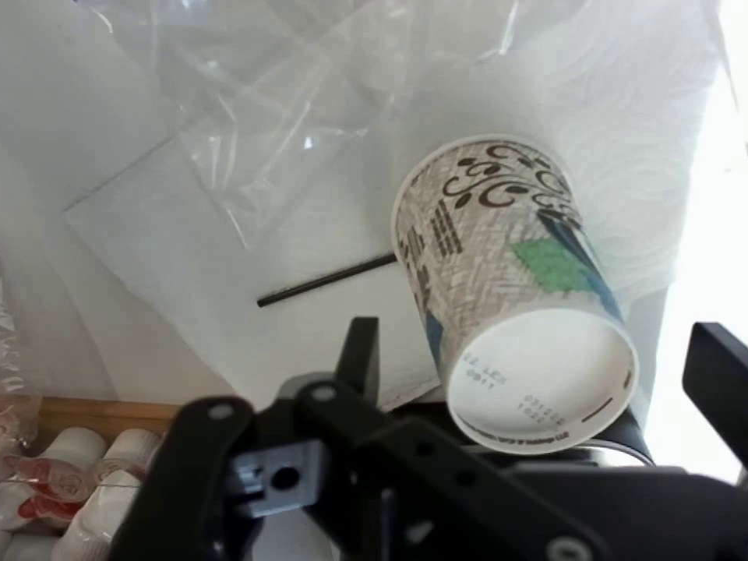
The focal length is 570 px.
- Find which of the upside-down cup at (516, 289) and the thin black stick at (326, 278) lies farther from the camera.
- The thin black stick, I'd say.
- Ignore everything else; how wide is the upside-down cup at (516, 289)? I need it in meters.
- Roughly 0.064m.
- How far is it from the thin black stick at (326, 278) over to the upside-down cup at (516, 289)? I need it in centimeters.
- I get 13.5cm.
